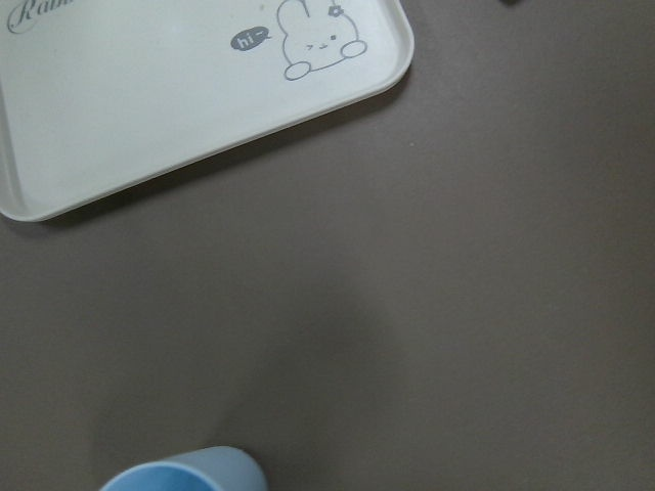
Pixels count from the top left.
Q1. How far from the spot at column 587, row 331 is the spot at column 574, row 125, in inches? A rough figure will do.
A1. 5 in

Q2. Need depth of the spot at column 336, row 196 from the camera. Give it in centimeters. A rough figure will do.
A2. 31 cm

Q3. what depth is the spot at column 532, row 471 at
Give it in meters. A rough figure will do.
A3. 0.26 m

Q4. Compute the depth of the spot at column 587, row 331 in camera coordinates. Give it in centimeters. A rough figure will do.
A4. 28 cm

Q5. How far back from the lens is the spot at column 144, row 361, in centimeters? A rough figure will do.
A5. 30 cm

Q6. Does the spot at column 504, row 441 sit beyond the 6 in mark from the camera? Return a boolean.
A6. true

